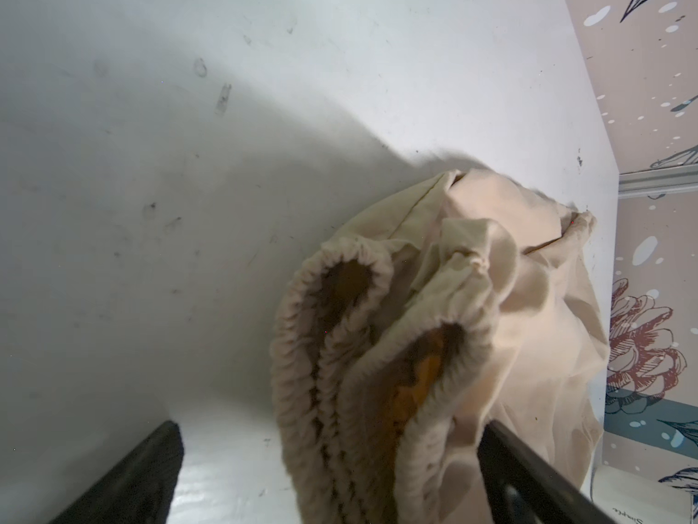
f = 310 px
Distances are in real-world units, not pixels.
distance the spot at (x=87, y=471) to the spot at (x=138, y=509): 1.9 cm
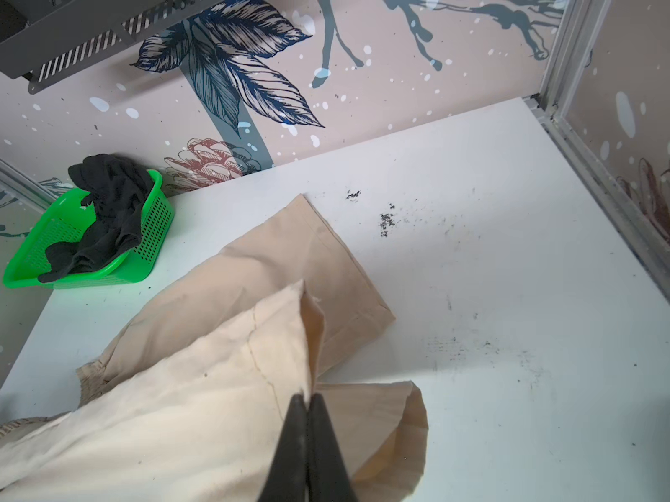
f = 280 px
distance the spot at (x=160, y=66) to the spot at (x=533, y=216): 67.3 cm
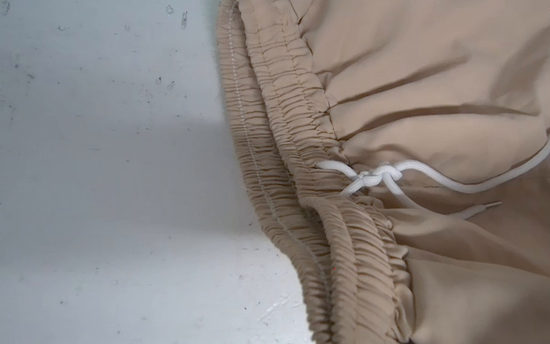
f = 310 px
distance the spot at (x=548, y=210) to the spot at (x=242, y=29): 27.9 cm
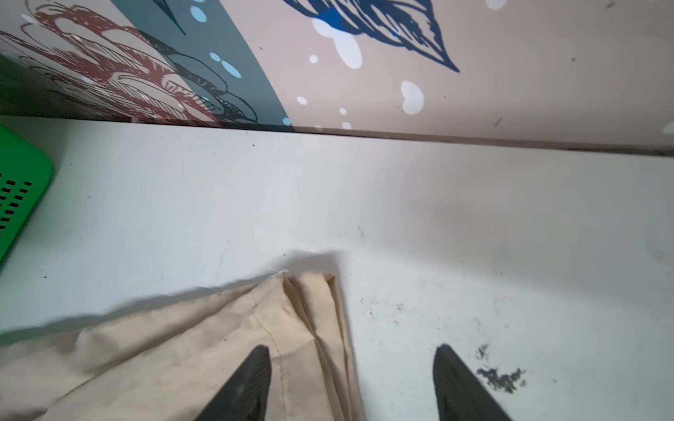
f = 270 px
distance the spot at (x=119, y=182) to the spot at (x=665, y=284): 43.0 cm
